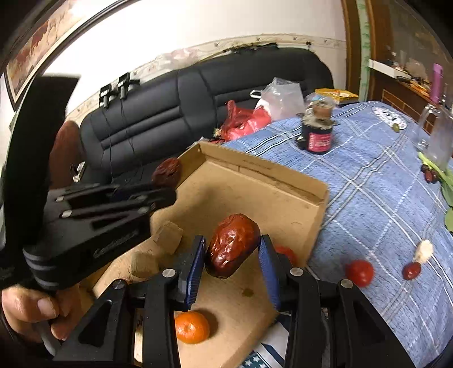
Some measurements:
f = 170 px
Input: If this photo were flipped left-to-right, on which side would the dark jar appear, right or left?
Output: left
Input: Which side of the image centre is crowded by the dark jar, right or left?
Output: right
